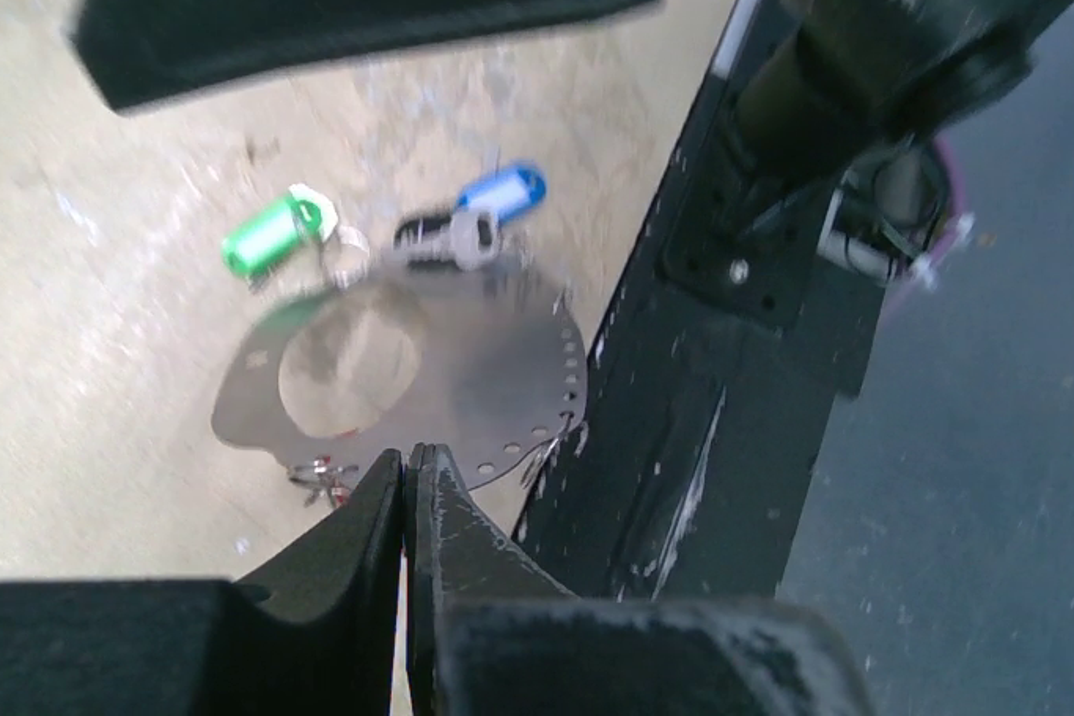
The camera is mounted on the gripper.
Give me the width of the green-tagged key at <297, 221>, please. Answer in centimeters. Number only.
2.3
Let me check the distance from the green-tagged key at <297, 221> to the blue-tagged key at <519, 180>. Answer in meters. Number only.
0.105
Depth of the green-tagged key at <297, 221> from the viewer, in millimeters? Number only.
304
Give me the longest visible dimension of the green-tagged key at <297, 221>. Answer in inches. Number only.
2.1
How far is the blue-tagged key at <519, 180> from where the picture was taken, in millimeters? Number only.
321
